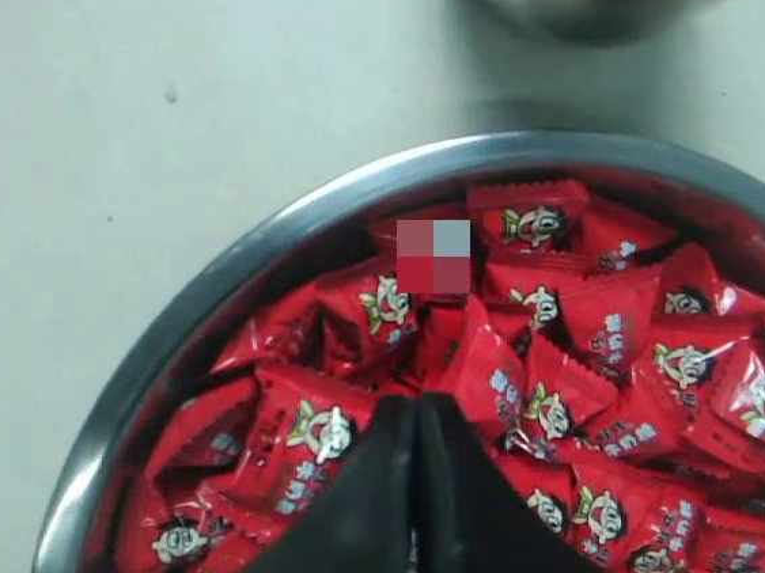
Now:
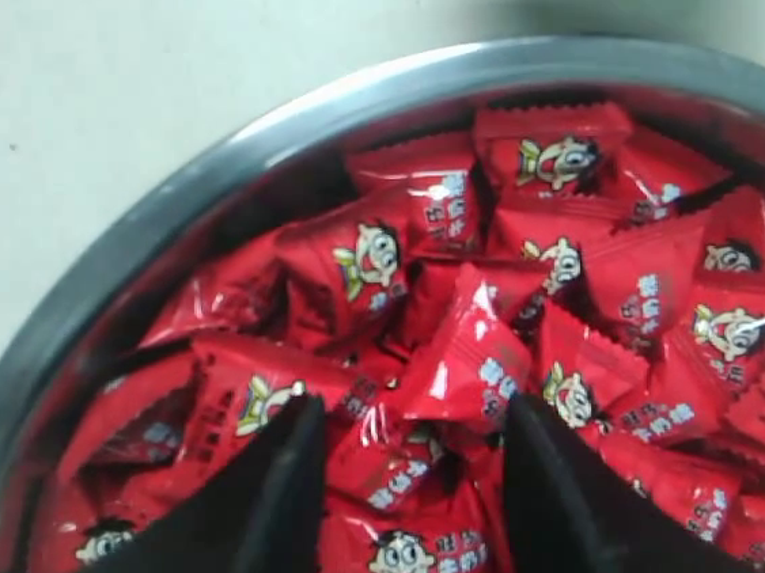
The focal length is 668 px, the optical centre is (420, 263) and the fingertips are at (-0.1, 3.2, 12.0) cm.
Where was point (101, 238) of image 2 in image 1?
[187, 286]
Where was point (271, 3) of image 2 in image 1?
[308, 105]
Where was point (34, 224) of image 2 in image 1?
[124, 280]
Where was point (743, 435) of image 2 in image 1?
[700, 451]
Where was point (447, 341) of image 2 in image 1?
[464, 358]
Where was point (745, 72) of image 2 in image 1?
[678, 155]
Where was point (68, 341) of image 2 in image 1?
[159, 365]
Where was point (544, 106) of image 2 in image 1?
[520, 183]
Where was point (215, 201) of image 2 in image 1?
[270, 258]
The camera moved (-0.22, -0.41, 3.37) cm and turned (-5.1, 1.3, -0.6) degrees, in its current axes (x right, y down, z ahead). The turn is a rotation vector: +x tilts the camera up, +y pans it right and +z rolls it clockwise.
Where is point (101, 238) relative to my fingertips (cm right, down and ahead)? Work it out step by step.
Match in image 1: (187, 286)
Lens distortion: small
With the camera's turn undone = (187, 286) rotated by (5.1, -1.3, 0.6) degrees = (170, 224)
Parallax in x = 170 − 101 = 69 px
Pixels from centre = 170 − 420 = -250 px
Depth = (focal length × move right − pixels from centre × move ahead) ÷ parallax = (668 × (-0.22) − (-250) × 3.37) ÷ 69 = (-146.96 − (-842.5)) ÷ 69 = 695.54 ÷ 69 = 10.1 cm
Right of the camera = (x − centre x) × depth ÷ focal length = (101 − 420) × 10.1 ÷ 668 = -4.8 cm
Down from the camera = (y − centre y) × depth ÷ focal length = (238 − 263) × 10.1 ÷ 668 = -0.4 cm
Offset = (right, down, depth) − fingertips = (-4.8, -0.4, 10.1) − (-0.1, 3.2, 12.0) = (-4.7, -3.6, -1.9) cm
Between the fingers? no
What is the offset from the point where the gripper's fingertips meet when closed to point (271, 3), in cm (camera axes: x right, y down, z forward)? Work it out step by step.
Match in image 1: (308, 105)
Lens distortion: small
With the camera's turn undone = (308, 105) rotated by (5.1, -1.3, 0.6) degrees = (291, 39)
Parallax in y = 39 − 3 = 36 px
Pixels from centre = 39 − 263 = -224 px
Depth = (focal length × move down − pixels from centre × move ahead) ÷ parallax = (668 × (-0.41) − (-224) × 3.37) ÷ 36 = (-273.88 − (-754.88)) ÷ 36 = 481 ÷ 36 = 13.4 cm
Right of the camera = (x − centre x) × depth ÷ focal length = (271 − 420) × 13.4 ÷ 668 = -3.0 cm
Down from the camera = (y − centre y) × depth ÷ focal length = (3 − 263) × 13.4 ÷ 668 = -5.2 cm
Offset = (right, down, depth) − fingertips = (-3.0, -5.2, 13.4) − (-0.1, 3.2, 12.0) = (-2.9, -8.4, 1.4) cm
Between the fingers? no
